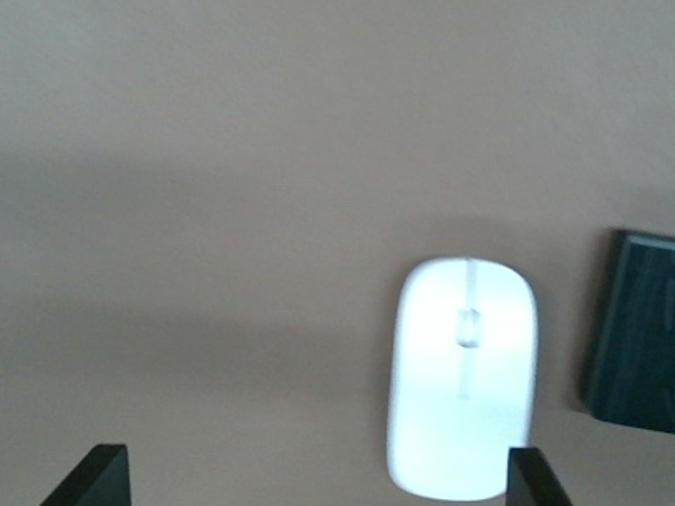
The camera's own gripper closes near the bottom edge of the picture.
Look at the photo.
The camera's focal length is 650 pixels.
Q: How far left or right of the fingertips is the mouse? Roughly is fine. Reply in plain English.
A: Measured sideways from the fingers, the position of the mouse is 5 cm to the right.
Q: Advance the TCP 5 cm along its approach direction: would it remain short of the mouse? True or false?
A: True.
